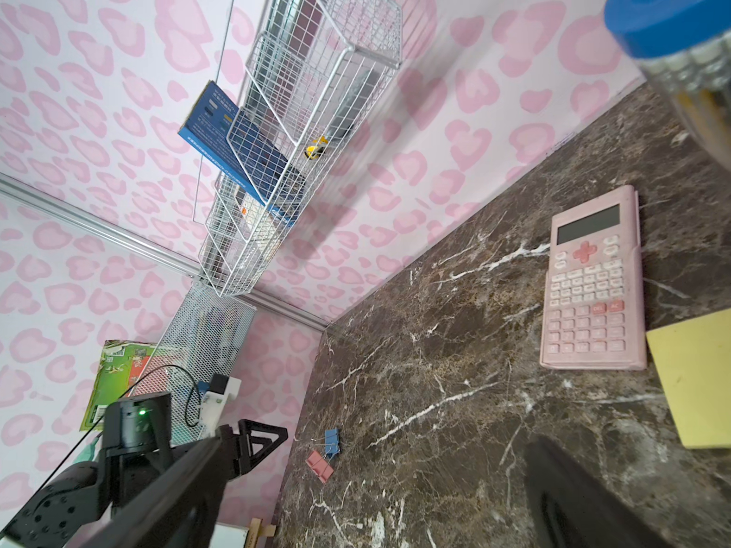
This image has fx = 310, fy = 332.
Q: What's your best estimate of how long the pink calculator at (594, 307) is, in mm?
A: 162
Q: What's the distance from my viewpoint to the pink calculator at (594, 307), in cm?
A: 27.2
